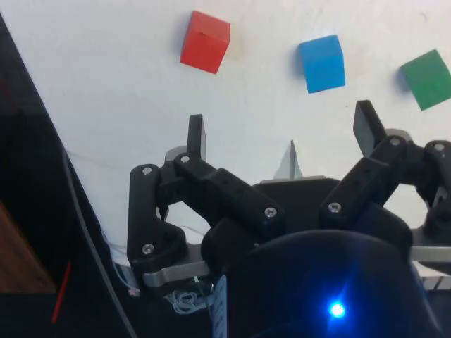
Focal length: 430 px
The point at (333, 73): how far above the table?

0.051 metres

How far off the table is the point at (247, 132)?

0.000 metres

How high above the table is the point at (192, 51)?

0.051 metres

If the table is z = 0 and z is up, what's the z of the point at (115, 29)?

0.000 metres

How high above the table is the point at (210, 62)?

0.050 metres

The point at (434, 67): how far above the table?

0.033 metres

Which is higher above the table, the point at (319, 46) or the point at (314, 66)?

the point at (314, 66)

